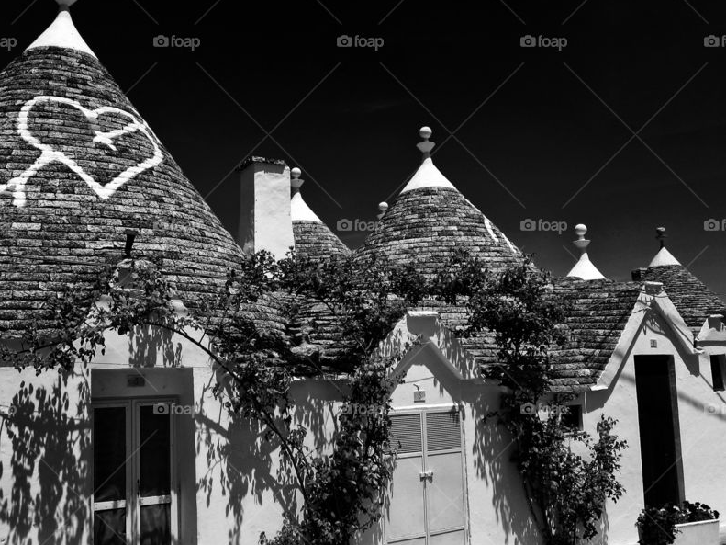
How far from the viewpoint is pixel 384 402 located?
32.6ft

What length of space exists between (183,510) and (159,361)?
6.49 ft

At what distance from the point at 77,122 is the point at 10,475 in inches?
230

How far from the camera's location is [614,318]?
539 inches

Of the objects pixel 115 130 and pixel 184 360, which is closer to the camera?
pixel 184 360

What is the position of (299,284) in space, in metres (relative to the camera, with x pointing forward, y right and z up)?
(10.55, -0.95, -0.18)

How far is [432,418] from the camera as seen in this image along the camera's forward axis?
10.7m

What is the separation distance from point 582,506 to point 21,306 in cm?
901

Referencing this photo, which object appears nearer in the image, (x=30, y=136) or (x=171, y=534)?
(x=171, y=534)

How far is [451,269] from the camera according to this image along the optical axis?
1318 centimetres

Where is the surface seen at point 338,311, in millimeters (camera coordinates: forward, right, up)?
(11236, -398, -620)

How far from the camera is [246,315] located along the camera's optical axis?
10025 mm

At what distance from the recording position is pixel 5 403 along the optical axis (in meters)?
7.79

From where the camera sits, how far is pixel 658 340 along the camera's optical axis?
13.8 m

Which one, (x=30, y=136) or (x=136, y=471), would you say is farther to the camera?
(x=30, y=136)

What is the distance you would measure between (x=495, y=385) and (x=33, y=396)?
6803mm

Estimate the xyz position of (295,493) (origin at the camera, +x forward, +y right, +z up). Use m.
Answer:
(9.35, -0.90, -2.97)

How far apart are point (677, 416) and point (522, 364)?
4384mm

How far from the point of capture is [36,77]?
11663 millimetres

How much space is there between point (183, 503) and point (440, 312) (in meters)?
5.60

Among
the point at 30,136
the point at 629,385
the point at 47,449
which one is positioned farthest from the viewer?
the point at 629,385

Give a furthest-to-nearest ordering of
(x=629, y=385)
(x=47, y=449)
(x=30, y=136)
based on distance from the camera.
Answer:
(x=629, y=385)
(x=30, y=136)
(x=47, y=449)

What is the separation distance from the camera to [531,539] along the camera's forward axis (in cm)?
1137
